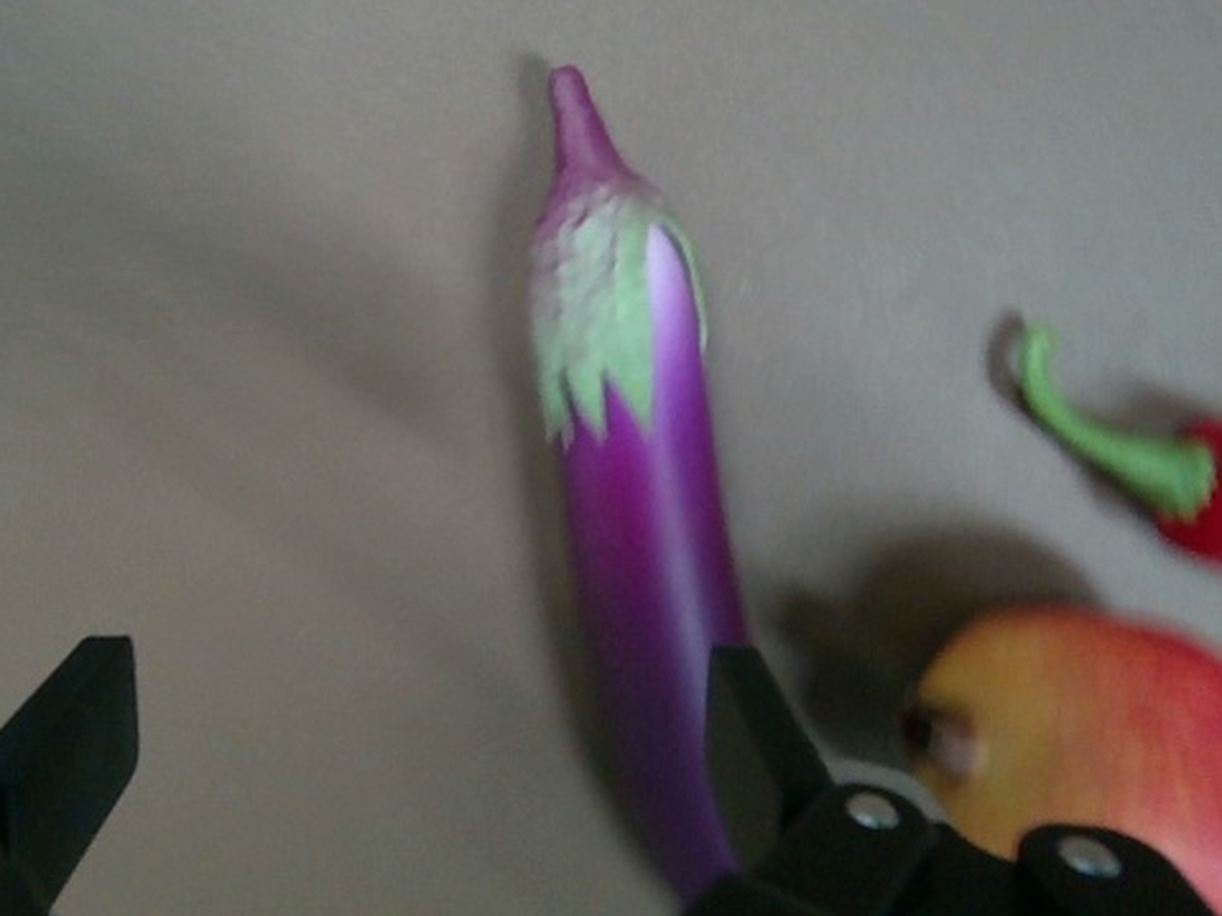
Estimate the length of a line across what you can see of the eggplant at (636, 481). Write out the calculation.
Actual span ≈ 3.3 cm
Edges: (565, 491), (716, 470)
Span in pixels = √((716 - 565)² + (491 - 470)²) = 152 px
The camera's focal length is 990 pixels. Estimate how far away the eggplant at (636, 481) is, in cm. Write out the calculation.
Depth = focal length · actual span / span in pixels = 990 · 3.3 / 152 = 21.5 cm
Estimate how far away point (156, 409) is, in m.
0.243
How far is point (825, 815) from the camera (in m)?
0.106
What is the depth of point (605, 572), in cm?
21.8
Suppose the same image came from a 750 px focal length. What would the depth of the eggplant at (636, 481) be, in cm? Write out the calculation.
Depth = focal length · actual span / span in pixels = 750 · 3.3 / 152 = 16.3 cm
